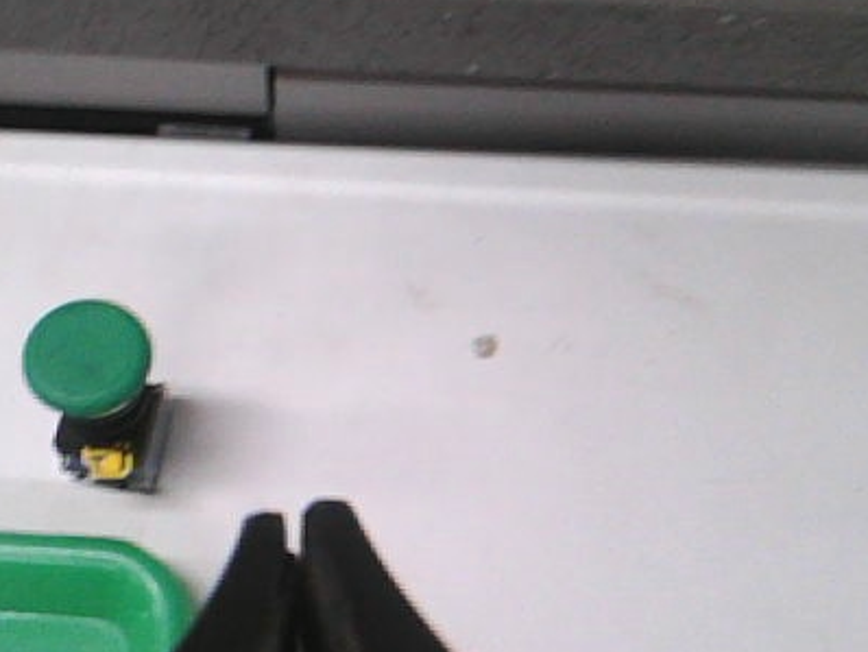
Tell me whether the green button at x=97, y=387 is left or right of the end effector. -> left
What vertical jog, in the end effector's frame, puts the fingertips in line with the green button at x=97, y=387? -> 6.3 centimeters down
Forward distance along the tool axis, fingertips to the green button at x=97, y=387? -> 18.3 centimeters
